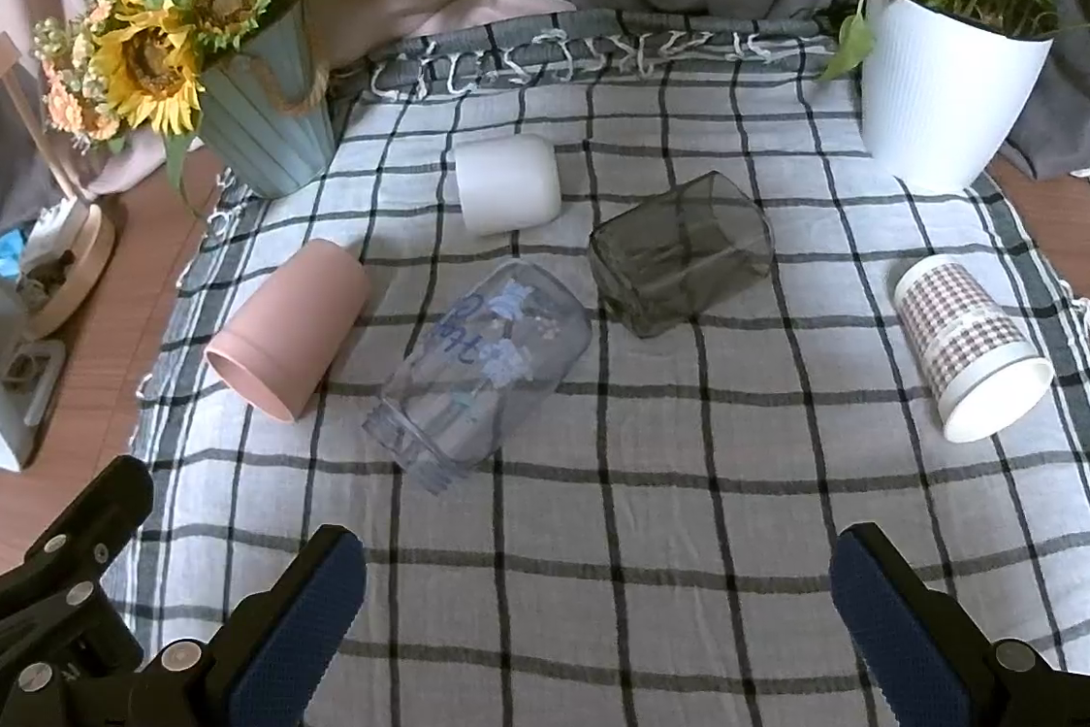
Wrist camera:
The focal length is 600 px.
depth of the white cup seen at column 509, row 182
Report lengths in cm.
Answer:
36.9 cm.
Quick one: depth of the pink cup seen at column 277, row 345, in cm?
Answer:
31.3 cm.
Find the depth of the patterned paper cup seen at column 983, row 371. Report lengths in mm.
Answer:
253 mm.
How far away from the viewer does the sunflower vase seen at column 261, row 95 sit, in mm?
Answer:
381 mm.
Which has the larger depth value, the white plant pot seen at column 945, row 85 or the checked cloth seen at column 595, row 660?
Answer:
The white plant pot.
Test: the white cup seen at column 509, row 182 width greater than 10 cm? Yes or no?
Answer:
No.
